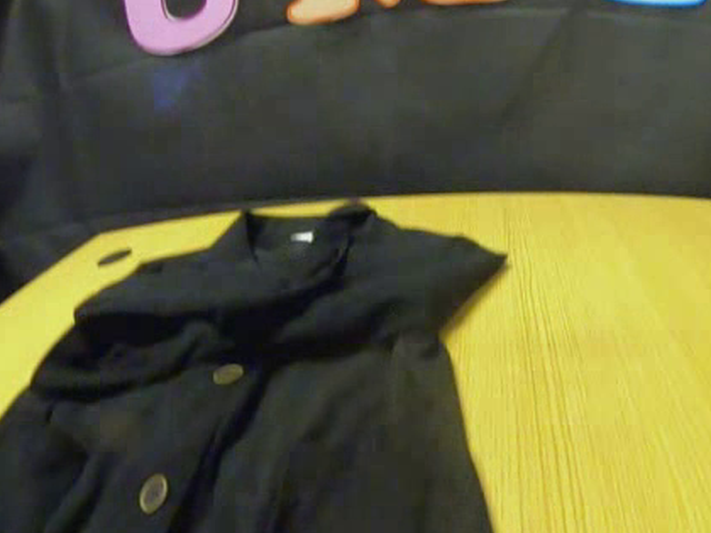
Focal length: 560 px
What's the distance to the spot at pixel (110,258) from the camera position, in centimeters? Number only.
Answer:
77
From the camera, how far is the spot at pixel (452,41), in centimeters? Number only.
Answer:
83
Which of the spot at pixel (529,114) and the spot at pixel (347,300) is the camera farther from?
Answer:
spot at pixel (529,114)
